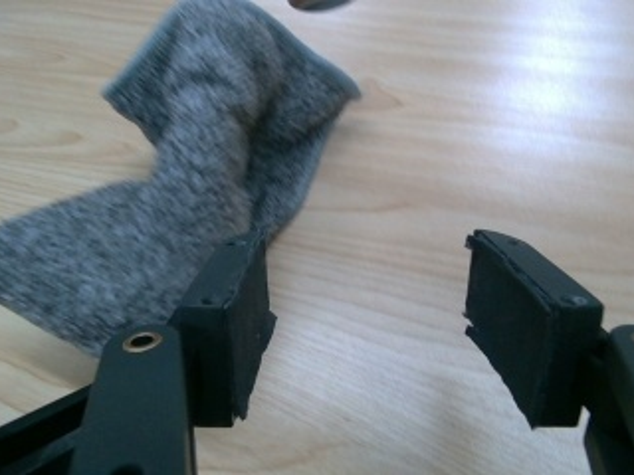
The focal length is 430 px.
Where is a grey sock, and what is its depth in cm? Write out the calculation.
Position in the image: (163, 216)
Opposite edges: (49, 331), (294, 38)
Apparent span = √((294 − 49)² + (331 − 38)²) = 382 px
Real span ≈ 13.8 cm
Depth = focal length × real span ÷ apparent span = 430 × 13.8 ÷ 382 = 15.5 cm
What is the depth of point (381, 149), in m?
0.202
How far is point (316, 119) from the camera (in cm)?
19.3
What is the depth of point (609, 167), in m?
0.180
